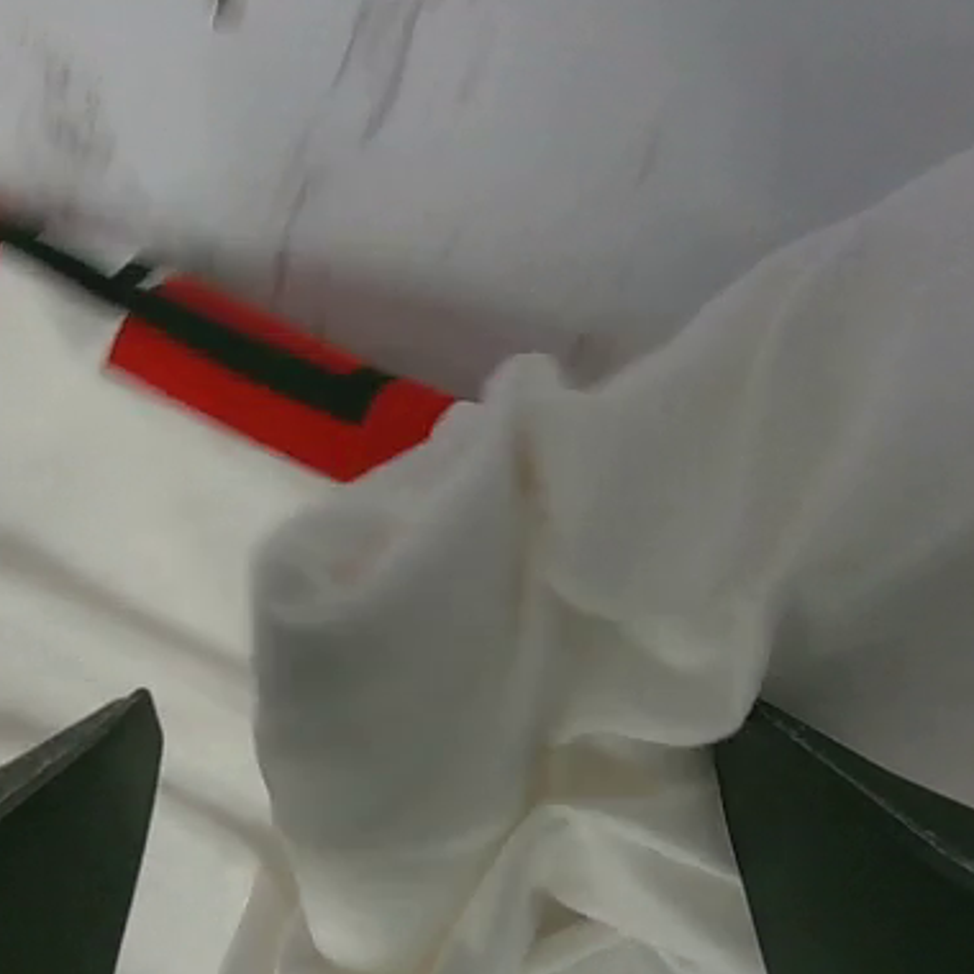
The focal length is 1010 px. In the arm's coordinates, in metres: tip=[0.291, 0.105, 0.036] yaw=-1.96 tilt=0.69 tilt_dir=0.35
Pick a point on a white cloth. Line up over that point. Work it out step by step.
White cloth: at (934, 490)
Going straight down, the gripper lands at: (436, 721)
Gap right in the image: about 0.060 m
Gap up in the image: about 0.040 m
Image right, in the arm's axes = (cos(yaw), sin(yaw)) = (cos(-1.96), sin(-1.96)) = (-0.379, -0.925)
Image up, in the arm's axes = (-sin(yaw), cos(yaw)) = (0.925, -0.379)
Move = gap right * image right + gap up * image up = 0.060 * (-0.379, -0.925) + 0.040 * (0.925, -0.379) = (0.014, -0.071) m
Target = tip + move = (0.291, 0.105) + (0.014, -0.071) = (0.305, 0.034) m
Distance to move = sqrt(0.014^2 + (-0.071)^2) = 0.072 m
Lined up before the move (within 0.02 m)? 0.072 >= 0.02, so no
